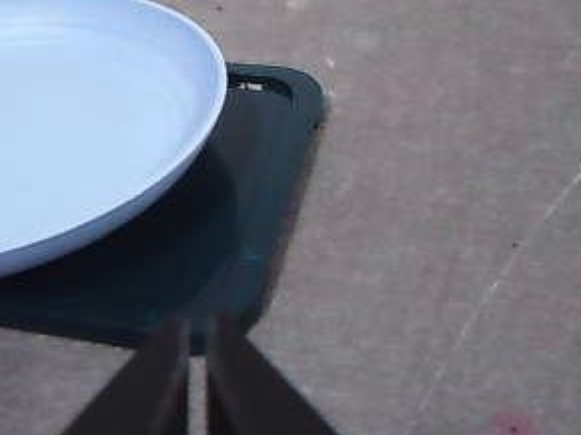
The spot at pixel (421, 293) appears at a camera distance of 29.9 centimeters.
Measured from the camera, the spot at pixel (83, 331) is 28.1 centimeters away.
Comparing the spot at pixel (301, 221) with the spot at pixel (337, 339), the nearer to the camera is the spot at pixel (337, 339).
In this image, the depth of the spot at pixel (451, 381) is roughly 27.3 centimeters.
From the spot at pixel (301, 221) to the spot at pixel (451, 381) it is 8.2 centimeters.
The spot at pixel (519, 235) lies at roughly 32.2 centimeters from the camera.
